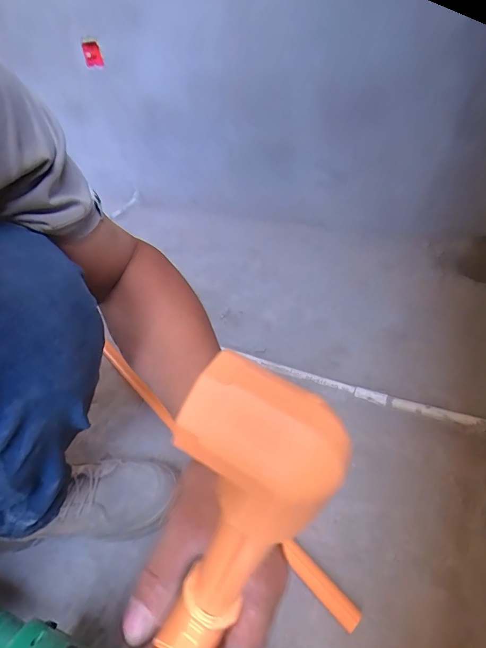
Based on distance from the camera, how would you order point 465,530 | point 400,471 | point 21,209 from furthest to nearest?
point 400,471 → point 465,530 → point 21,209

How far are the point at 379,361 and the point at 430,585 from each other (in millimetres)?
345

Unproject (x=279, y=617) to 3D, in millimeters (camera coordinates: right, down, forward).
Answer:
(42, 339, 431)

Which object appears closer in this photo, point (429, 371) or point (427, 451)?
point (427, 451)

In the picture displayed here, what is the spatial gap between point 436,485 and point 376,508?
0.311 ft

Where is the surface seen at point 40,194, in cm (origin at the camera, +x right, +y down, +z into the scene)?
(-13.0, -8.3, 23.9)

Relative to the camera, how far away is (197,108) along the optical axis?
4.235ft

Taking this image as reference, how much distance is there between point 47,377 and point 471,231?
3.837ft

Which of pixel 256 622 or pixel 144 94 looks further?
pixel 144 94

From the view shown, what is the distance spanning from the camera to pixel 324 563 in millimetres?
480

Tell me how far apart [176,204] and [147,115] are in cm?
31.6

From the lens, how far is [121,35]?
3.997ft

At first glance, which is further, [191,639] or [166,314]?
[166,314]

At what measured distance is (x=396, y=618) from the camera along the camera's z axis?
0.452m

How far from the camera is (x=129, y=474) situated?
54.0 cm

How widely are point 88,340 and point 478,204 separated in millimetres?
1068

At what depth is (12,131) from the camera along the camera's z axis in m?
0.210

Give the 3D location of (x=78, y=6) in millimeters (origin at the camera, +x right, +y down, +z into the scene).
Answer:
(-522, -1008, 1183)

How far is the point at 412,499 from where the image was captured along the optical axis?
52.9cm

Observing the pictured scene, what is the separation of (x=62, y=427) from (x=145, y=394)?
0.423 metres

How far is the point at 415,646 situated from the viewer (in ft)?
1.430

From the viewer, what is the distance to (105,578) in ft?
1.616

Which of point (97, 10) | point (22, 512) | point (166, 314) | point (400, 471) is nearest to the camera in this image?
point (166, 314)
